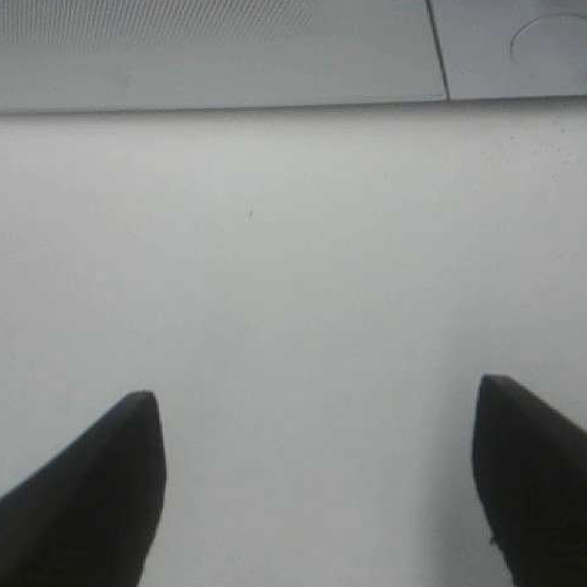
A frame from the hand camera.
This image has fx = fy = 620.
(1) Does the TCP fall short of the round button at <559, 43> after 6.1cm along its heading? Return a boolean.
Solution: true
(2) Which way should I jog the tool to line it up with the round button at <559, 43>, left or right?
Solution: right
